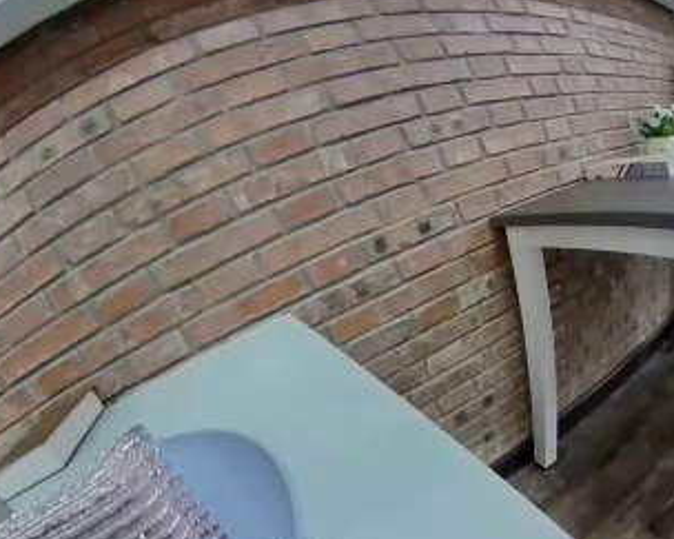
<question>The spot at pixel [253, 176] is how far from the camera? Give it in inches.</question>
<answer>About 23.8 in from the camera.</answer>
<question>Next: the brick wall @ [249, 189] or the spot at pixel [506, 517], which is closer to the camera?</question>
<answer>Closer: the spot at pixel [506, 517]</answer>
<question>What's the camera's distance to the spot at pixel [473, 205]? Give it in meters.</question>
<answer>That's 0.760 m.</answer>
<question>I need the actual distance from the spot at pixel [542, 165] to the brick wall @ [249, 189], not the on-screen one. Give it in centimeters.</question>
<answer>72.5 cm or so.</answer>
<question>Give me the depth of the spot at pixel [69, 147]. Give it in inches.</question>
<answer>The depth is 19.5 in.</answer>
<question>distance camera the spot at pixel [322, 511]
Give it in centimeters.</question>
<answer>The camera is 14.5 cm from the spot at pixel [322, 511].</answer>
